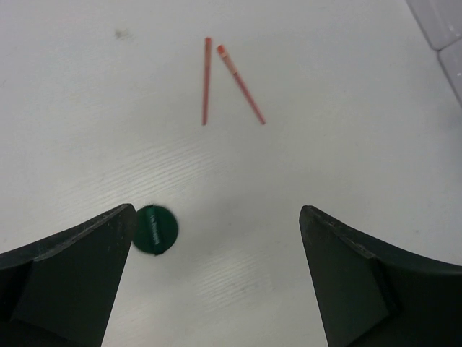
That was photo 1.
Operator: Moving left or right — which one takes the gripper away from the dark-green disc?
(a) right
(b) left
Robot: a
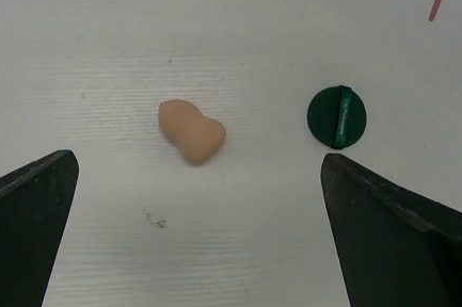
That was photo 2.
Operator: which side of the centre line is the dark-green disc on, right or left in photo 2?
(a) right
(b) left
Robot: a
